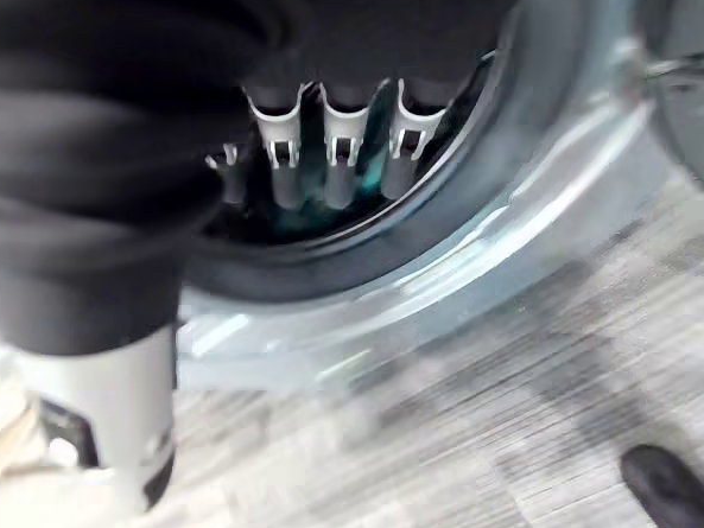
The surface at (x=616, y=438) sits 41.9 cm from the camera.
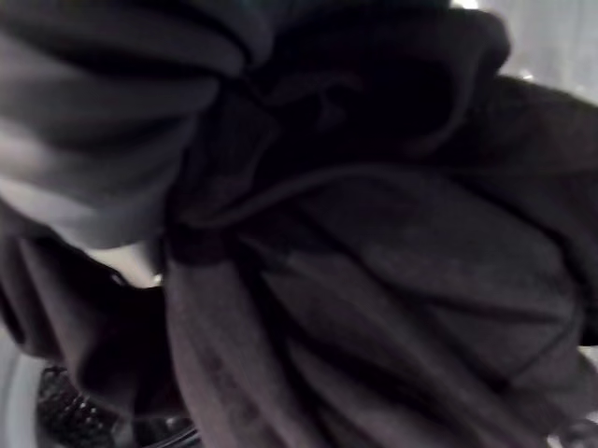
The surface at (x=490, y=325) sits 7.8 cm from the camera.
